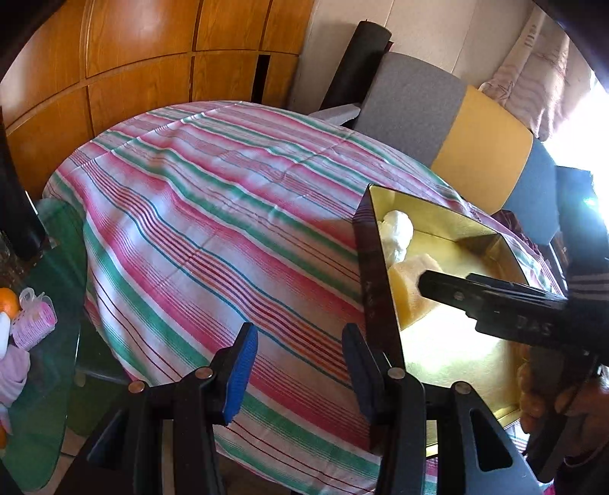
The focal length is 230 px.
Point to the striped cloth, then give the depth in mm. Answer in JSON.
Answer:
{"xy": [213, 213], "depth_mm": 250}

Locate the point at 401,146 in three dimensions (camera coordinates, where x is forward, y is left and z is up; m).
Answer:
(0.820, -0.428, 0.499)

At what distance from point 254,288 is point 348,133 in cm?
43.1

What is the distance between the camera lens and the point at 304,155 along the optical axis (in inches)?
14.83

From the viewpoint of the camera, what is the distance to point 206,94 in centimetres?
65.9

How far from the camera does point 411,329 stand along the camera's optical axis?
8.14 inches

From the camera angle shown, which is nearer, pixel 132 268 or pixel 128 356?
pixel 128 356

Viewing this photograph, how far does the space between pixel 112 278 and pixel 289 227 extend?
0.642 feet

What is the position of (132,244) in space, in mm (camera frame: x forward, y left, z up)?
(198, 173, 22)

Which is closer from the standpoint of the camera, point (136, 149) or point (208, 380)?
point (208, 380)

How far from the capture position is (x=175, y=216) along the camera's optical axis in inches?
9.29

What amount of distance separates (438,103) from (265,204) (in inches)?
36.02

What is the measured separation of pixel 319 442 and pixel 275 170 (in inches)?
13.19

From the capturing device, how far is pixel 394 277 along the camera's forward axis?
0.647 feet

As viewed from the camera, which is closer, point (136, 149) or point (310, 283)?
point (310, 283)

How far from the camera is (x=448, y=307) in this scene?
231mm

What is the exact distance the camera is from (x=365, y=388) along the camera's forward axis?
0.244 ft

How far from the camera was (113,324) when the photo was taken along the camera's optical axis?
0.15 metres
